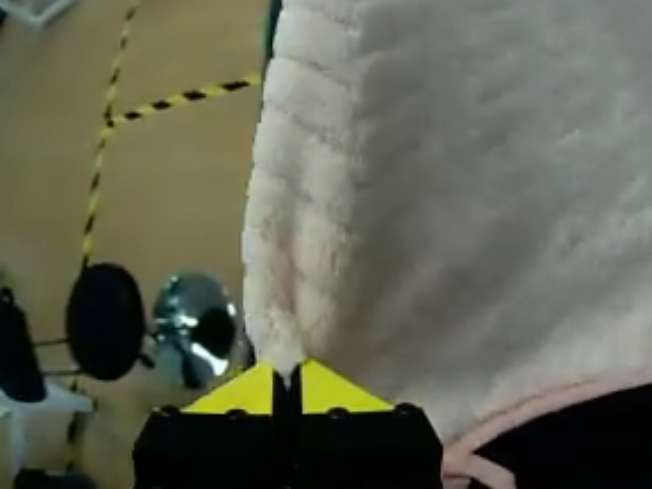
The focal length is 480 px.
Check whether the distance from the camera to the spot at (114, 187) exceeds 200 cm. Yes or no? No
